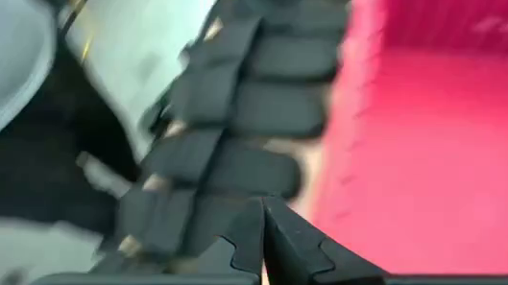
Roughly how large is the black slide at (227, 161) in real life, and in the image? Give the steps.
Physical size ≈ 25.1 cm
Endpoints: (146, 155), (299, 167)
Apparent size = sqrt((299 - 146)^2 + (167 - 155)^2) = 153 px
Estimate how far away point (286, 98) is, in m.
0.505
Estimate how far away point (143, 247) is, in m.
0.426
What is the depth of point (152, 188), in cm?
47.7
